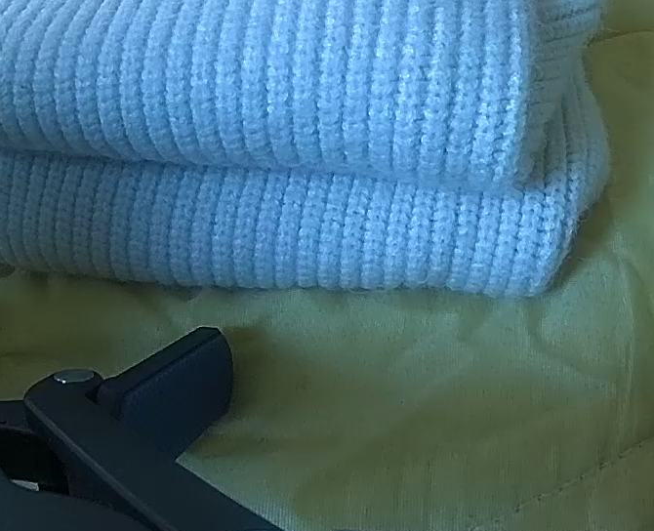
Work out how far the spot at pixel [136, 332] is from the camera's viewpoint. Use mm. The spot at pixel [136, 332] sits 156 millimetres from the camera.
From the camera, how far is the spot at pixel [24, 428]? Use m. The spot at pixel [24, 428] lies at roughly 0.086 metres from the camera.
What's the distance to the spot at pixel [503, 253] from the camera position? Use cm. In this image, the depth of the spot at pixel [503, 253] is roughly 13.9 centimetres.
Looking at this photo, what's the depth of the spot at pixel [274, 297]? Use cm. Measured from the camera, the spot at pixel [274, 297] is 15.7 centimetres away.
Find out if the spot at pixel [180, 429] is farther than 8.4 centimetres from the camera Yes
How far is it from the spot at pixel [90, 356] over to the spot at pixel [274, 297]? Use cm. The distance of the spot at pixel [90, 356] from the spot at pixel [274, 297] is about 4.4 centimetres.
